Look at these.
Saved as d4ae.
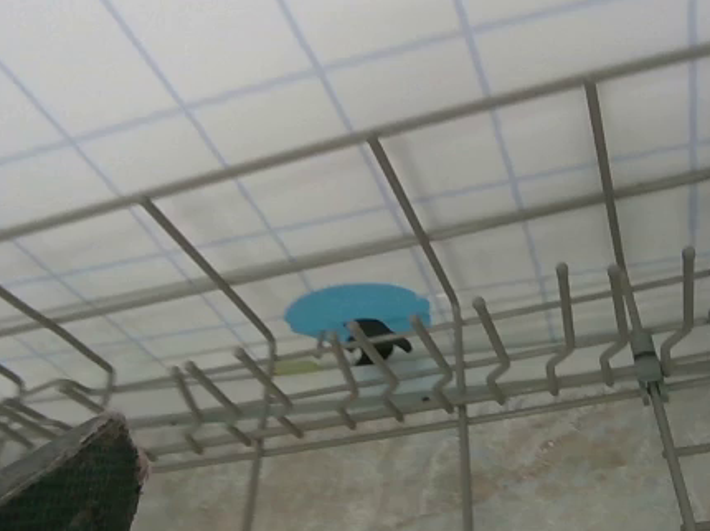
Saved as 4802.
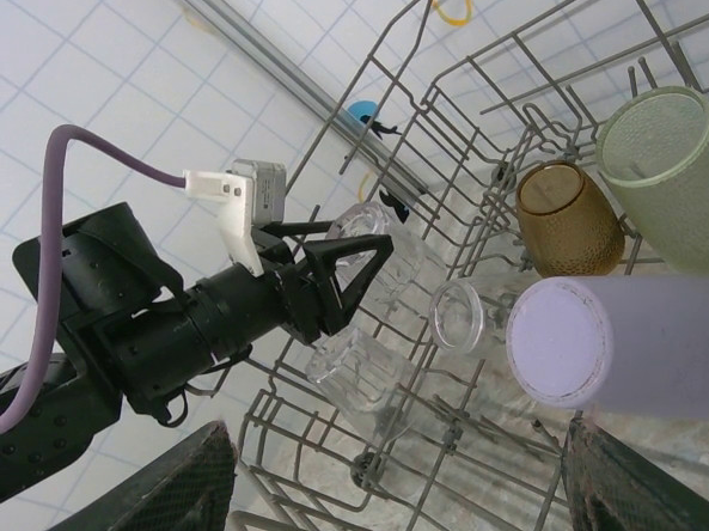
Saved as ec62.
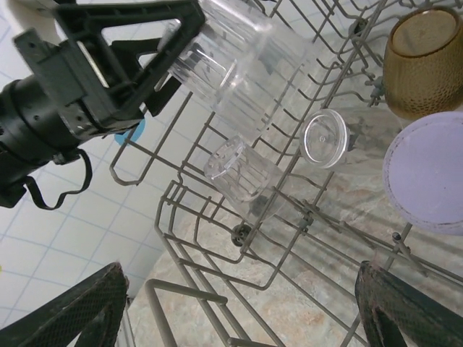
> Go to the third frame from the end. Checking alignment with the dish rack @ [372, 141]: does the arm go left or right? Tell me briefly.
Left, no doubt.
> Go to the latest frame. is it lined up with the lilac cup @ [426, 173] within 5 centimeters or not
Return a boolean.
false
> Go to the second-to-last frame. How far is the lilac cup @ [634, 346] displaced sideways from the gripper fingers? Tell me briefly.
Approximately 10.4 centimeters right.
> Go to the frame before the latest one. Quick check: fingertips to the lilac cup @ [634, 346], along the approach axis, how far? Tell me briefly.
10.0 centimeters along the approach axis.
